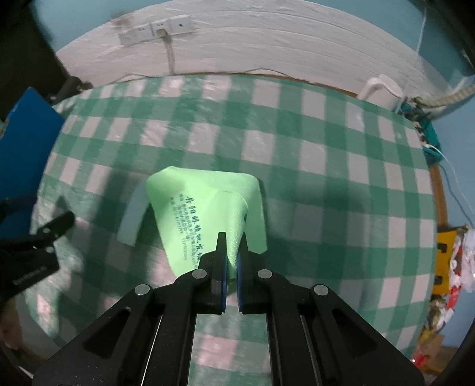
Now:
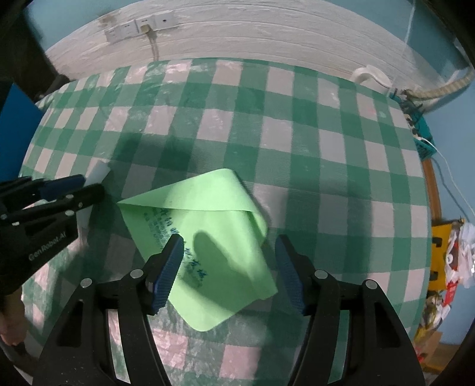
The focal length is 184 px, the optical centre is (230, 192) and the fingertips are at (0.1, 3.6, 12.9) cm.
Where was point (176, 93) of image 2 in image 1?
[216, 111]
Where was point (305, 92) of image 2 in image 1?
[334, 116]
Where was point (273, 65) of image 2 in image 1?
[305, 87]
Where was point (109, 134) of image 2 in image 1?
[145, 148]
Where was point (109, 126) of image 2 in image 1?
[146, 140]
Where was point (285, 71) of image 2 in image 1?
[316, 93]
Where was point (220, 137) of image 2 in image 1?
[264, 159]
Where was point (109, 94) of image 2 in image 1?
[143, 105]
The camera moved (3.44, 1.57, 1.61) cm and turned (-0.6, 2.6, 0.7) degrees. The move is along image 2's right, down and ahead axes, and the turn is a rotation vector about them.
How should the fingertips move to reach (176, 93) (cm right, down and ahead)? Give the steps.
Same point in image 1: (216, 111)
Lens distortion: too large to triangulate
Estimated depth ≈ 17.6 cm
Right of the camera ≈ -6.0 cm
Down from the camera ≈ -10.9 cm
Offset = (right, down, depth) − fingertips = (-6.0, -10.9, 17.6) − (0.1, 3.6, 12.9) = (-6.1, -14.5, 4.7) cm
Between the fingers? no
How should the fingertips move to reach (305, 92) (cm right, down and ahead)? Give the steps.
Same point in image 1: (334, 116)
Lens distortion: too large to triangulate
Estimated depth ≈ 17.2 cm
Right of the camera ≈ 8.4 cm
Down from the camera ≈ -11.2 cm
Offset = (right, down, depth) − fingertips = (8.4, -11.2, 17.2) − (0.1, 3.6, 12.9) = (8.3, -14.8, 4.3) cm
Between the fingers? no
